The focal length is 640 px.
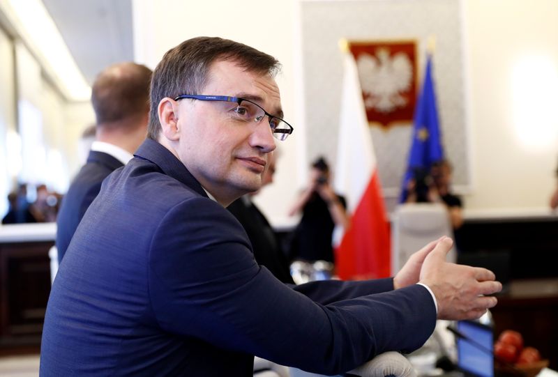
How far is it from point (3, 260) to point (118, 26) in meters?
2.33

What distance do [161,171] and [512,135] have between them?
695cm

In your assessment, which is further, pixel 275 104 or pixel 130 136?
pixel 130 136

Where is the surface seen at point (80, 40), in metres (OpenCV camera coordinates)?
(-2.27, -1.70, 7.33)

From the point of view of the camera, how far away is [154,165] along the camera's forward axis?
109 centimetres

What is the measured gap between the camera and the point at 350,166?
5.96 meters

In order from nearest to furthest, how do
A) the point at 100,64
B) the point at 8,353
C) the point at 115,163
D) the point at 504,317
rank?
1. the point at 115,163
2. the point at 504,317
3. the point at 8,353
4. the point at 100,64

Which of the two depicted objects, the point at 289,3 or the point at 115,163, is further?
the point at 289,3

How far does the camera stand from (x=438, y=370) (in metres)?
1.79

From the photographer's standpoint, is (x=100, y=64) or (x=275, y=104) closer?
(x=275, y=104)

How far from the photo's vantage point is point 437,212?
18.5 ft

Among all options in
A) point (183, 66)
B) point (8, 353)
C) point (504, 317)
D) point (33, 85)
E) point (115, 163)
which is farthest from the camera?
point (33, 85)

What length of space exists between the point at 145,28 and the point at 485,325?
453 centimetres

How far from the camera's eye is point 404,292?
1081 millimetres

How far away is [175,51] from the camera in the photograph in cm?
117

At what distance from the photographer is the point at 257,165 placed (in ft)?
3.67

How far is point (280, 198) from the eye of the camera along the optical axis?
6977 mm

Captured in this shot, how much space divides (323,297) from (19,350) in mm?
4676

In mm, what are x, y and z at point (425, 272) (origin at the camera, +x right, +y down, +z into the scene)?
(264, 150, 1150)

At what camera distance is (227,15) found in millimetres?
6965

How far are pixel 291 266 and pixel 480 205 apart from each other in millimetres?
4509

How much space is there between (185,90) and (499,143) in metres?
6.83

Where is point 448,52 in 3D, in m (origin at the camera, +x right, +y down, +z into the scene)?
(1.93, -1.54, 7.26)
